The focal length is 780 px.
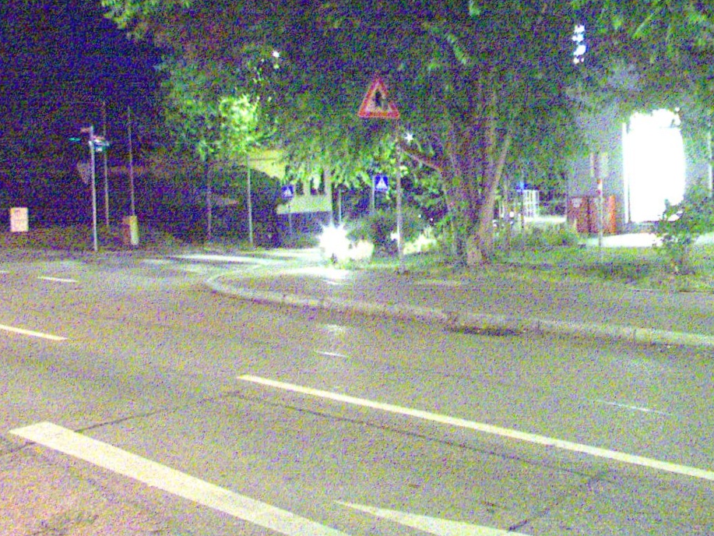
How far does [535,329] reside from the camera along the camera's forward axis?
27.2 ft

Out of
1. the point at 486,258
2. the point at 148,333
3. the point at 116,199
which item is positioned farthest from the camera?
the point at 116,199

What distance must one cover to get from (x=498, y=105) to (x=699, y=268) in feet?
12.9

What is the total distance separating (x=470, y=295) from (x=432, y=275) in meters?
2.20

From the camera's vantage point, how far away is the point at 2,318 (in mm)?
10612

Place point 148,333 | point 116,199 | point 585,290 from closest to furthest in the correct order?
point 148,333
point 585,290
point 116,199

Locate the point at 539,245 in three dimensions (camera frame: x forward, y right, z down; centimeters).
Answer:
(1960, 469, -56)

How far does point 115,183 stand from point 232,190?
8.18m

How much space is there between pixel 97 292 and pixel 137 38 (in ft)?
14.4

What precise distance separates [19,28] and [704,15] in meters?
28.4

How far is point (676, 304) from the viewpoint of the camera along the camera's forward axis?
28.2 ft

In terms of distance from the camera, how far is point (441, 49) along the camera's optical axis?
30.4ft

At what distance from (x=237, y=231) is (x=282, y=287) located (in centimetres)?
2776

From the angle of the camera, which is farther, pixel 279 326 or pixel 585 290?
pixel 585 290

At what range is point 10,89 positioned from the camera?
3065 cm

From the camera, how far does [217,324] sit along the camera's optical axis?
938cm

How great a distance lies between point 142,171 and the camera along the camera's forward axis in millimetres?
46589

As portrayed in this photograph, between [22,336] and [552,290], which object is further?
[552,290]

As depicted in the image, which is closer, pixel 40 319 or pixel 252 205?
pixel 40 319

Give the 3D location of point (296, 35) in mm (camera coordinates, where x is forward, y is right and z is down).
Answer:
(12169, -957, -3579)

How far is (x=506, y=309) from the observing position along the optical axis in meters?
9.07

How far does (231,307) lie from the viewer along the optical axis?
36.2 feet

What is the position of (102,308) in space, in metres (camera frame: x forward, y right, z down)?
(11.36, -3.57, 0.54)
